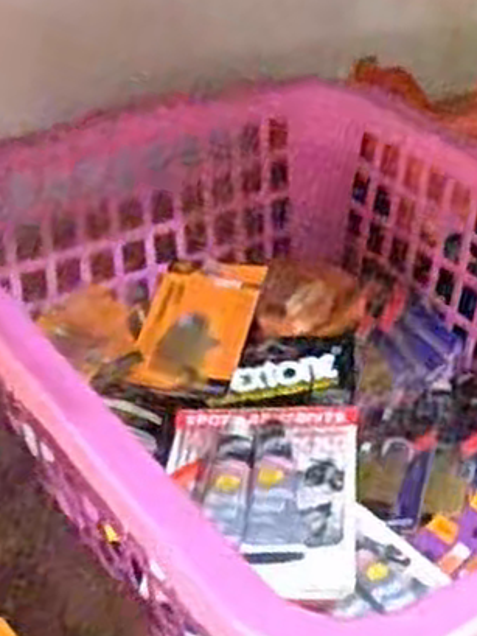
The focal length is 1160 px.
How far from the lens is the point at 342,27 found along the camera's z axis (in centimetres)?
89.5

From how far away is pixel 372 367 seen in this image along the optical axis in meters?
0.68

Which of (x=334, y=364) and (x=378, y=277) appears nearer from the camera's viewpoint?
(x=334, y=364)

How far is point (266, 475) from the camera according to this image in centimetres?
56.0

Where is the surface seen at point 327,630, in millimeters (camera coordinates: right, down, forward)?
(31, 107, 400)

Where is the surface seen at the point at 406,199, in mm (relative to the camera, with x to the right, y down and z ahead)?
(107, -75, 726)

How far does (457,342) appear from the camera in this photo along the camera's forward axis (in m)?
0.70

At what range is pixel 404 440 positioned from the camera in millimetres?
633

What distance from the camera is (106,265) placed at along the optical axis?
715mm

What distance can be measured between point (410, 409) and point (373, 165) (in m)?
0.17

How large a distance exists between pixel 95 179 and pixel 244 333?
138 mm

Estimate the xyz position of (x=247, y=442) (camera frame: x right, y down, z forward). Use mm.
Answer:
(5, 62, 582)

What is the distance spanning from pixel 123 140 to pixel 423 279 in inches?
8.08

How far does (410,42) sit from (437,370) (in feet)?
1.18

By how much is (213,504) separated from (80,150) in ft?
0.82

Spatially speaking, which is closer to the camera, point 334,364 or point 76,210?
point 334,364

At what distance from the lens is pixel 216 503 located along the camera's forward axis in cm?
54.5

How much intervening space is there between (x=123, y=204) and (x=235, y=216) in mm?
83

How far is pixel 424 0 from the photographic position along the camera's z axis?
917mm

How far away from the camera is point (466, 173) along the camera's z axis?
2.223 feet
